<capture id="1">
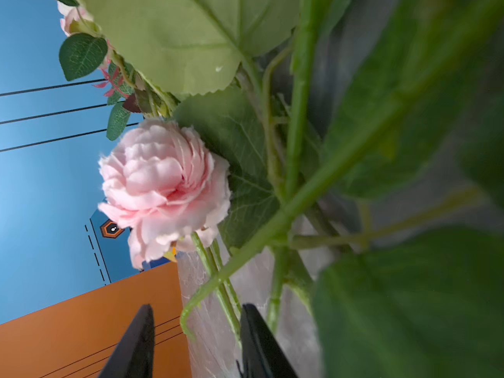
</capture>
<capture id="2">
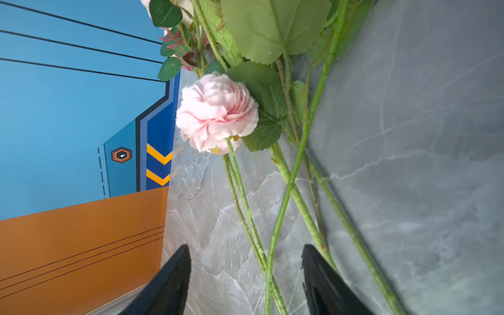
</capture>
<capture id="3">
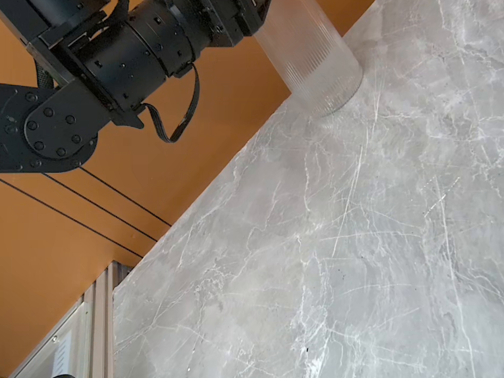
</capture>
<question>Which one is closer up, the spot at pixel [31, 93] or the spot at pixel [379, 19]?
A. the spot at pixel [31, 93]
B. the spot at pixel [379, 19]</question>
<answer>A</answer>
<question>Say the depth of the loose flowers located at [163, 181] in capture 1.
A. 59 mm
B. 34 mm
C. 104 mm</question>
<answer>C</answer>
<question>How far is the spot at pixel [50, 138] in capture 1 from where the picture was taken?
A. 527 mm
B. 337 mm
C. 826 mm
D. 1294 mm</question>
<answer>B</answer>
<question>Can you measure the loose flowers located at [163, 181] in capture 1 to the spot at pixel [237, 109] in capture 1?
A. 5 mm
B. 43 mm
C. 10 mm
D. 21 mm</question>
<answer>B</answer>
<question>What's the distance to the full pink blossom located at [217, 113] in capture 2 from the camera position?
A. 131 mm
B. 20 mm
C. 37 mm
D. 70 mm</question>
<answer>A</answer>
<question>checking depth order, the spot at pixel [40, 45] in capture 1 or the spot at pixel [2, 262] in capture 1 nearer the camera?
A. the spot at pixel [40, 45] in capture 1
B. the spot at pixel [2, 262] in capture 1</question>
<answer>A</answer>
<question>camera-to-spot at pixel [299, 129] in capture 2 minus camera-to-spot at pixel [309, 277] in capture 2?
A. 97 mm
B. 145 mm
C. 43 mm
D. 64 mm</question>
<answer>D</answer>
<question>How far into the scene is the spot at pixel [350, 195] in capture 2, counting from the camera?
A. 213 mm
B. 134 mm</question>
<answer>B</answer>
